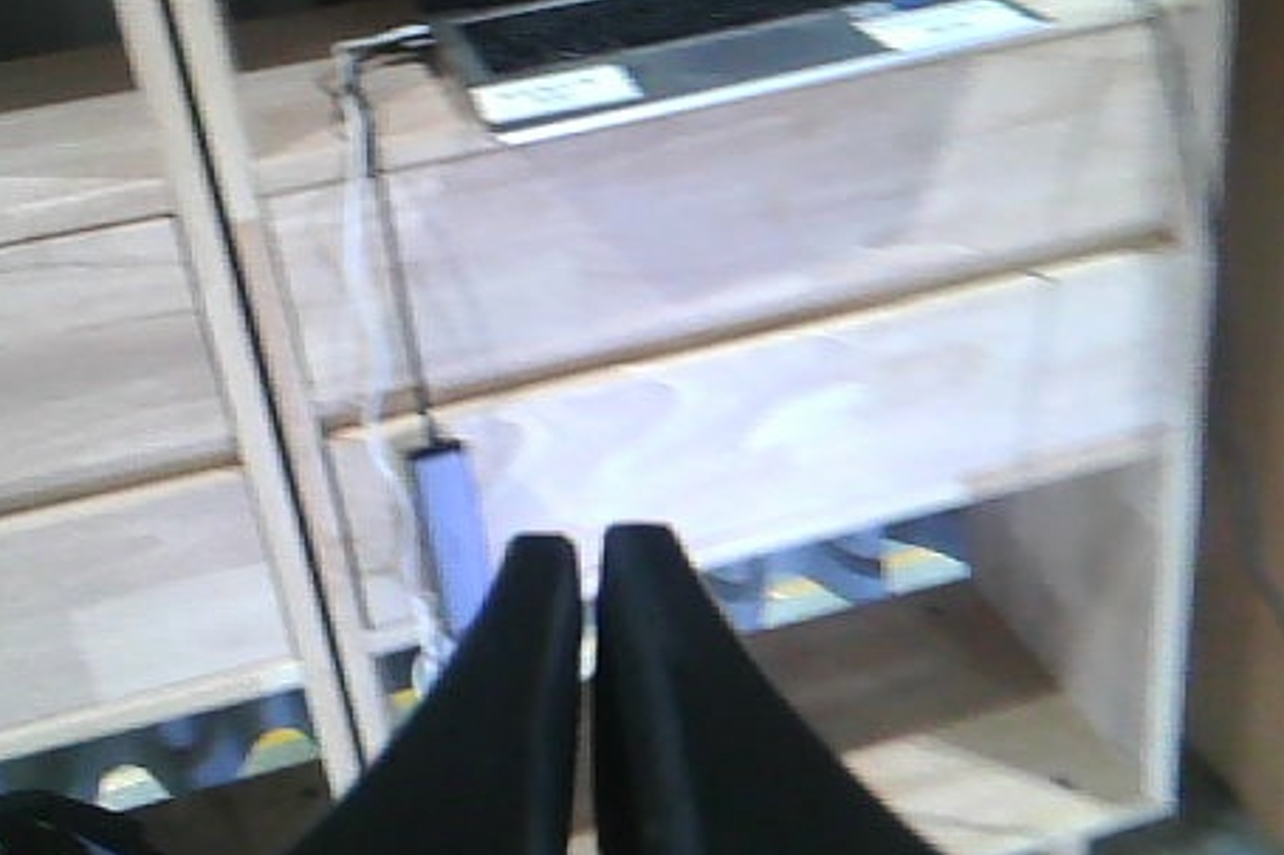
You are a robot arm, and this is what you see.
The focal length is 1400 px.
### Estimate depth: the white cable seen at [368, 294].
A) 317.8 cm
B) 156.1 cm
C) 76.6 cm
C)

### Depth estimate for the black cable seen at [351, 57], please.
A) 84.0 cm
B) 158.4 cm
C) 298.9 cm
A)

